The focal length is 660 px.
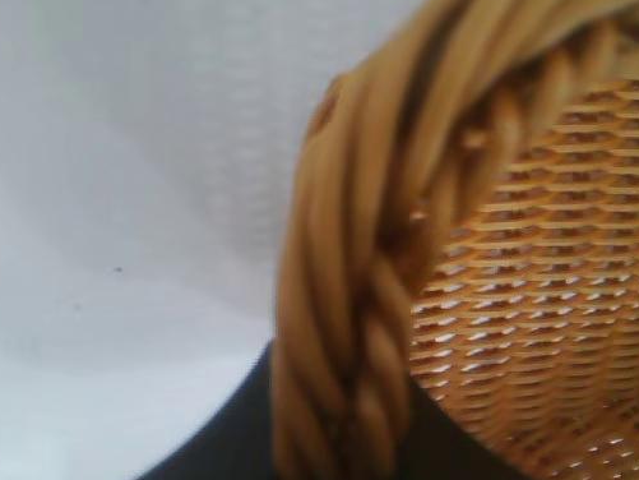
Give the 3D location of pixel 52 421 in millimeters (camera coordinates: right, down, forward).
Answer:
(-90, 62, 225)

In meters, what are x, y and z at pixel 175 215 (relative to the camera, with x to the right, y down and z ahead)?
(-0.046, -0.008, 0.214)

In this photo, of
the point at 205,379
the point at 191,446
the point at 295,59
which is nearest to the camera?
the point at 191,446

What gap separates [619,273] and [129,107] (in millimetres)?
161

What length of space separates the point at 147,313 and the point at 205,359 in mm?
28

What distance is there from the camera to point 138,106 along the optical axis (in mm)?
199

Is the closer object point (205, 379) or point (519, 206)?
point (519, 206)

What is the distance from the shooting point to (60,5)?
0.184 metres

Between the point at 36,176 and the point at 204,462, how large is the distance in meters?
0.147

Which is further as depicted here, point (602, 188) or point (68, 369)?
point (68, 369)

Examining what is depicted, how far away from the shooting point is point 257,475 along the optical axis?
73 mm

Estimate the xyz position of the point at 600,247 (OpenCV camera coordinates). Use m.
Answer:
(0.087, 0.002, 0.204)

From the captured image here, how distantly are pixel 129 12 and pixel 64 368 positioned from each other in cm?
11.5

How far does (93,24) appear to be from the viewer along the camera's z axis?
0.188 metres

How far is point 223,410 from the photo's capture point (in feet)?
0.294

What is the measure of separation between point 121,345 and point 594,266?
0.514ft

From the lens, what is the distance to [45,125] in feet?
0.635

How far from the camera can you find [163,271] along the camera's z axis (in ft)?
0.719

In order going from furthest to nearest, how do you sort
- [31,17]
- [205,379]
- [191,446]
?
1. [205,379]
2. [31,17]
3. [191,446]

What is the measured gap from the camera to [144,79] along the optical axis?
0.648 feet

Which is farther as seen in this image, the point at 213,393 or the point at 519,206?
the point at 213,393

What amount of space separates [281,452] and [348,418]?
1.7 centimetres

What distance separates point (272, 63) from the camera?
0.207m
